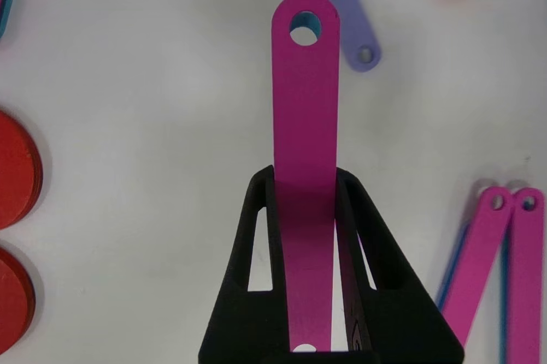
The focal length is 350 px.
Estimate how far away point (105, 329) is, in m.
0.209
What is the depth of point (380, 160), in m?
0.208
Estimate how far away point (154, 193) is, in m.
0.201
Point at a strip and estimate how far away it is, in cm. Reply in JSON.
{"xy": [304, 109], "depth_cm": 11.0}
